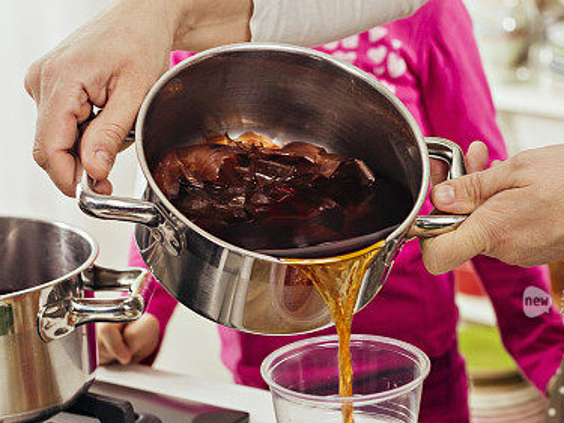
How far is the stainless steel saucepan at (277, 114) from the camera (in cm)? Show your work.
Opposite edges: (147, 94), (381, 286)
Actual size ≈ 25.2 cm
Size in the image = √((381 − 147)² + (286 − 94)²) = 303 px
Focal length ≈ 1250 px
Depth = focal length × actual size / size in the image = 1250 × 25.2 / 303 = 104.0 cm
